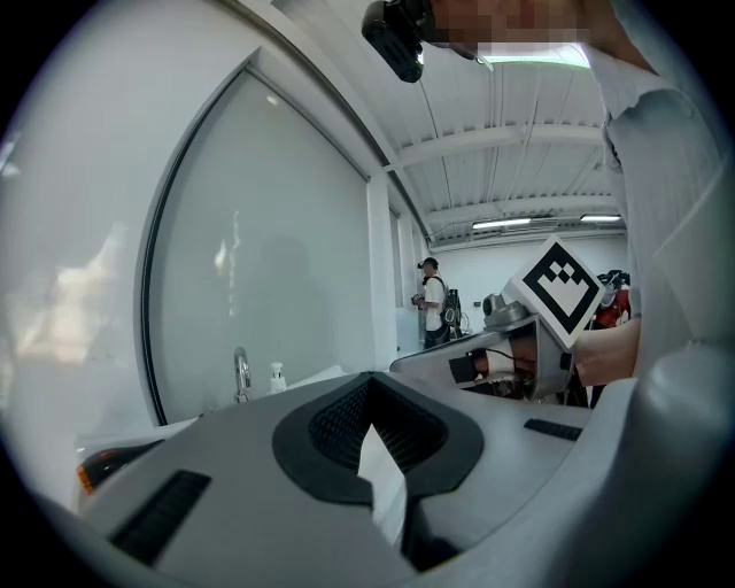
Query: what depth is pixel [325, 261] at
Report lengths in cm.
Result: 114.3 cm
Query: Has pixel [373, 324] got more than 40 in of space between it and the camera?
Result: Yes
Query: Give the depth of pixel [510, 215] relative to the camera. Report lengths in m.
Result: 2.876 m
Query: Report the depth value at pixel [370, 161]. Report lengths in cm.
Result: 161.1 cm
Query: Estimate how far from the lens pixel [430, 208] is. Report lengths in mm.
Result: 3085 mm
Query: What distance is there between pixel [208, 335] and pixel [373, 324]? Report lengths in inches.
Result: 54.6 in
